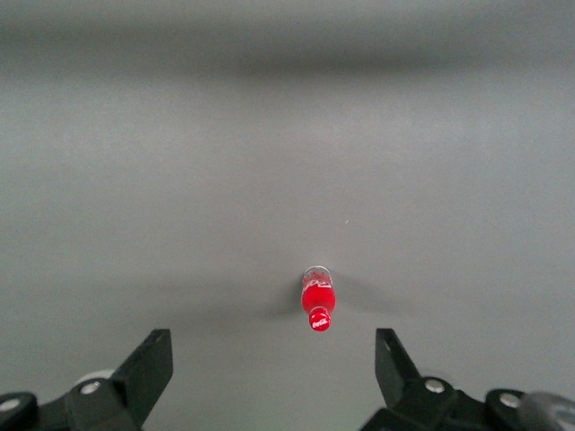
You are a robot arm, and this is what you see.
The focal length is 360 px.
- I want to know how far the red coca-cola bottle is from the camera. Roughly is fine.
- about 537mm
